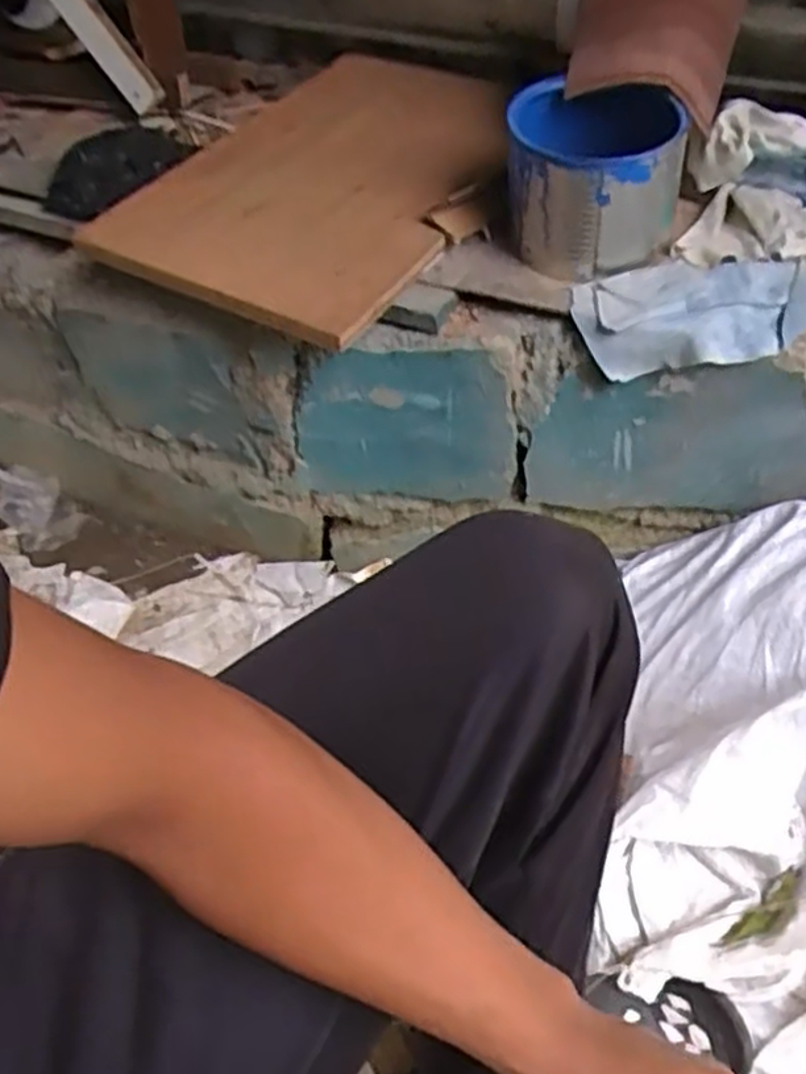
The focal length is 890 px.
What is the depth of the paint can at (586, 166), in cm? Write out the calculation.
Edge pixels: (561, 76), (561, 279)
True size ≈ 18.4 cm
Size in pixels = 279 - 76 = 203 px
Distance from the camera = focal length × true size / size in pixels = 890 × 18.4 / 203 = 80.7 cm
